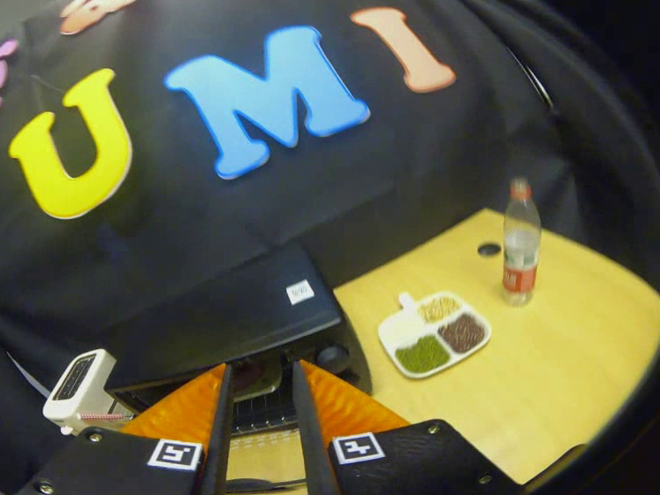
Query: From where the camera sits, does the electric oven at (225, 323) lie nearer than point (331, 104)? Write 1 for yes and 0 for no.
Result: 1
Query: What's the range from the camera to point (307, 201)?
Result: Around 519 millimetres
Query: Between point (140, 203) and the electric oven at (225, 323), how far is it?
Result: Around 302 millimetres
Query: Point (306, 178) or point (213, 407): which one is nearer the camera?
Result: Point (213, 407)
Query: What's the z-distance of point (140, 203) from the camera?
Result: Around 417 millimetres
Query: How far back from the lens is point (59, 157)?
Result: Around 319 millimetres
